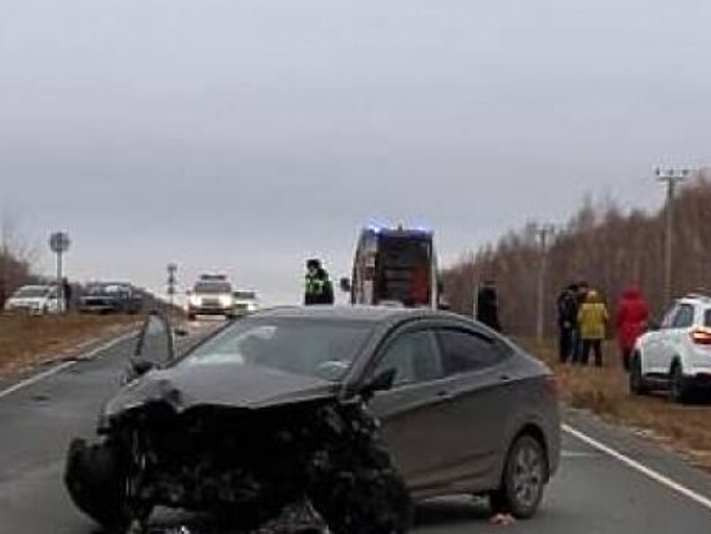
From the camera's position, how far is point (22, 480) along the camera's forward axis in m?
16.9

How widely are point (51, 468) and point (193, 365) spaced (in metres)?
4.64

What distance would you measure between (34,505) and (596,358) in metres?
29.5

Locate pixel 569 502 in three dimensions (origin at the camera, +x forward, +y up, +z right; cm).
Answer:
(1609, -195, 178)

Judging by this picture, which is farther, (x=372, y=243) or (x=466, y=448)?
(x=372, y=243)

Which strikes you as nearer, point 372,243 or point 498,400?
point 498,400

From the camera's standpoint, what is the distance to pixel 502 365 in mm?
15232

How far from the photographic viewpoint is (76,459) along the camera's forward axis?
522 inches

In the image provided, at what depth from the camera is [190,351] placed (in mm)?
14636

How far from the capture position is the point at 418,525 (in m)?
14.3

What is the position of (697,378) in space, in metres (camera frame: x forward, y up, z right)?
(30.86, -1.79, 5.47)

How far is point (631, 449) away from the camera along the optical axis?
22060 mm

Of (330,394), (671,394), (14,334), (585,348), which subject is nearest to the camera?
(330,394)

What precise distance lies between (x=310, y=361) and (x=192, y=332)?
116 ft

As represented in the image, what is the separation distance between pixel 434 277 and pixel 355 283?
3.53 meters

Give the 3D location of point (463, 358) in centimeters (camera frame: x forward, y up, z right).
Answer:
(1483, -70, 83)

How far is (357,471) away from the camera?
13.0m

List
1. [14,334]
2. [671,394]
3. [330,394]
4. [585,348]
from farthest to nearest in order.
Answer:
[14,334], [585,348], [671,394], [330,394]

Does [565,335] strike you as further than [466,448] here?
Yes

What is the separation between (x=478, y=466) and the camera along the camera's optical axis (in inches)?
573

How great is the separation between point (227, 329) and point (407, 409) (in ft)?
5.75

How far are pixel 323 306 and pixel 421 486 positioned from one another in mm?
1831

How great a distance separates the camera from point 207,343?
14.6m
